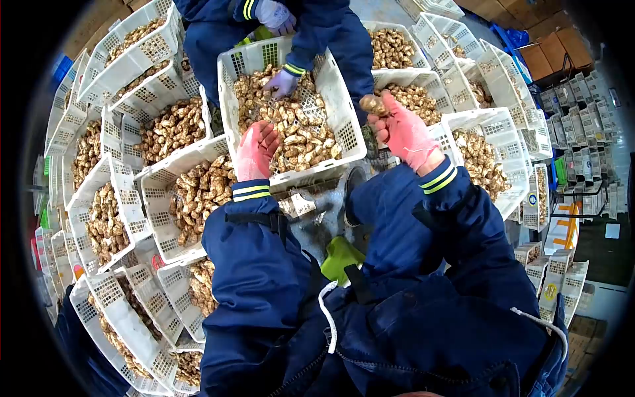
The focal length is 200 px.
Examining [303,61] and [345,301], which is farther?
[303,61]

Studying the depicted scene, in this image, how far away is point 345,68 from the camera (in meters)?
0.574

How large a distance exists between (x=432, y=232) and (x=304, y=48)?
576mm

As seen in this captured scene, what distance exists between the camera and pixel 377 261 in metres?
0.466

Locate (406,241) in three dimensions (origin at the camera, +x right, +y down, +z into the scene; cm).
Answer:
(16.3, 9.5, 42.3)

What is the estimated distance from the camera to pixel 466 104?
0.736 meters

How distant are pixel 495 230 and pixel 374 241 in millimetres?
302

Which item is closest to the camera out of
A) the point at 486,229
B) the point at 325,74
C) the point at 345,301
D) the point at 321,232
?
the point at 486,229

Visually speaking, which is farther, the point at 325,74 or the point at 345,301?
the point at 325,74

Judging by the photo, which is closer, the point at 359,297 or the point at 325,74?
the point at 359,297

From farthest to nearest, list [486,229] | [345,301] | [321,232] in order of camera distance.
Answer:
[321,232], [345,301], [486,229]

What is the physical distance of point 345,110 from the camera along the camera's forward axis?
56.0 centimetres

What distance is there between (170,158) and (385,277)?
781 millimetres

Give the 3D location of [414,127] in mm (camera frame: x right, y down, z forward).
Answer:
(129, -111, 287)

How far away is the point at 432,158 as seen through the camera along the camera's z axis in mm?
290

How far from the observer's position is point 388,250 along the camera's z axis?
455 millimetres

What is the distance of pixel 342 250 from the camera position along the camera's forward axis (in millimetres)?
730

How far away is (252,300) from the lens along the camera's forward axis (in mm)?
241

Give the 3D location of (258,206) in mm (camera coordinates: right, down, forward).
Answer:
(-116, 12, 304)

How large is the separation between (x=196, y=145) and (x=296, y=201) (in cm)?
45.1

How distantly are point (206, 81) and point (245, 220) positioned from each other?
59.8 cm

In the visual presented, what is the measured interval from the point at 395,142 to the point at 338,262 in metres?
0.489

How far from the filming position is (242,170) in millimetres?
316
